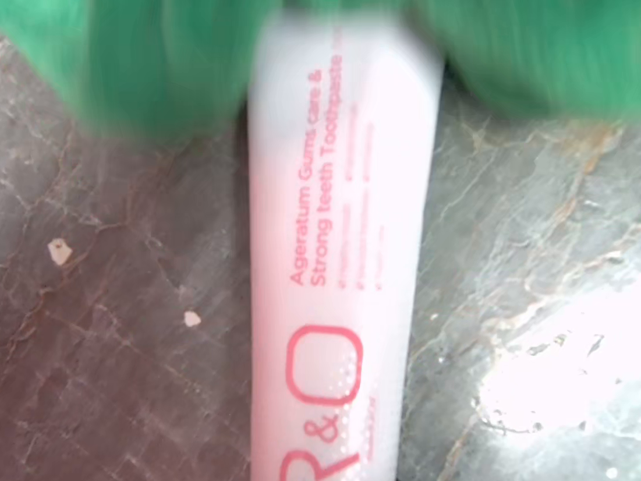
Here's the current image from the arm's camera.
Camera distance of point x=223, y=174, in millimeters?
around 105 mm
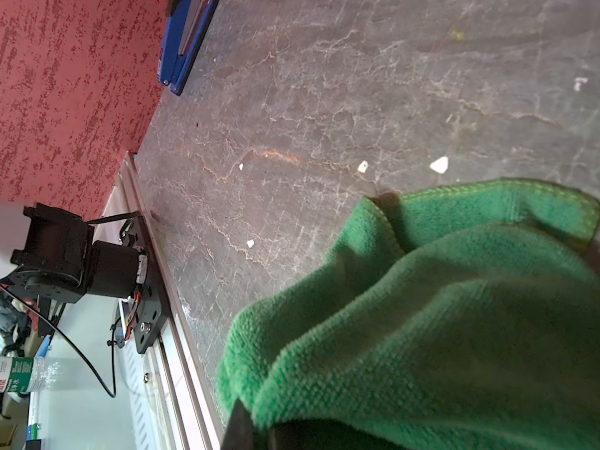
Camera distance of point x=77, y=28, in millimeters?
around 505 mm
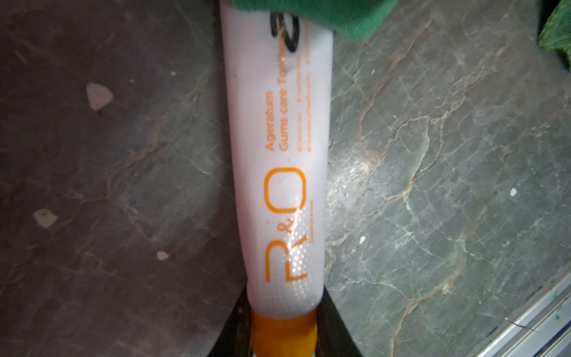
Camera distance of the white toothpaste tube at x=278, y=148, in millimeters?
around 65 mm
